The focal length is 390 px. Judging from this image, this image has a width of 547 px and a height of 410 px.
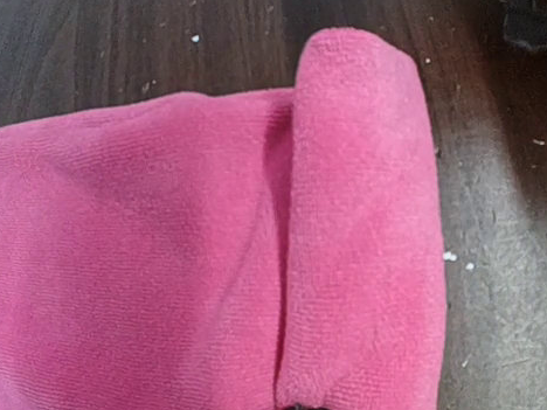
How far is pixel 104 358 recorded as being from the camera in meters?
0.10

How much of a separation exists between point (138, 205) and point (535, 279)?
4.75 inches

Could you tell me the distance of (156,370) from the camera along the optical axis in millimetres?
96

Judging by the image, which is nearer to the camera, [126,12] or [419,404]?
[419,404]

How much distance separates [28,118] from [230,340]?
142 millimetres

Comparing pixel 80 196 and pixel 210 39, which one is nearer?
pixel 80 196

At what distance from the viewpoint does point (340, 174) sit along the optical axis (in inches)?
3.30

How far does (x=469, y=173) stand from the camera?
4.37 inches

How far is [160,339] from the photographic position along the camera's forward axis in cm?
10.0

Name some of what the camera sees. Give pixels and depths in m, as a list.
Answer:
- pink towel (152, 280): 0.105 m

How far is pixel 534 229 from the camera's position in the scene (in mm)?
102

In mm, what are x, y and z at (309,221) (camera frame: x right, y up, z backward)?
(8, -4, -87)

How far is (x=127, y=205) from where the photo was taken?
11.2 centimetres

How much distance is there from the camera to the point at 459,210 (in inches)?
4.28

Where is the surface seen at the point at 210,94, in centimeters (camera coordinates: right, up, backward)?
(-2.3, 4.0, -13.7)

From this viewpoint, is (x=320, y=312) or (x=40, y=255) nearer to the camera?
(x=320, y=312)

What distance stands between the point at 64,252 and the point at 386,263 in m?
0.10

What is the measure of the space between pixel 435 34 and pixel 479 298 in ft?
0.31
